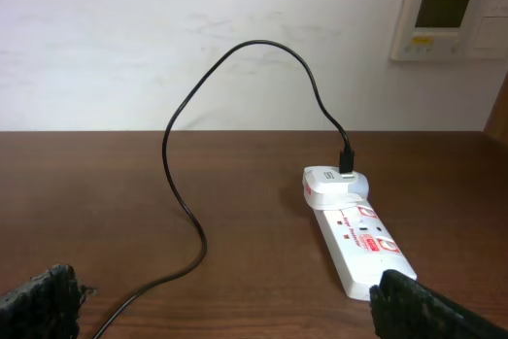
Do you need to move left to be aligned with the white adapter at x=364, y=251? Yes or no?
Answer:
No.
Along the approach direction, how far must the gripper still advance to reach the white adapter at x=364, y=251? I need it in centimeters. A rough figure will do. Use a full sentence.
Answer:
Ignoring sideways offset, the white adapter at x=364, y=251 is ahead of the fingertips along the approach axis by 17 centimeters.
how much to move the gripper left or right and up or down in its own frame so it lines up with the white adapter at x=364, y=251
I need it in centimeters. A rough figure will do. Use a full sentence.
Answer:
In the tool frame, pointing the fingers straight at the white adapter at x=364, y=251 calls for a shift of 13 centimeters to the right and 13 centimeters down.
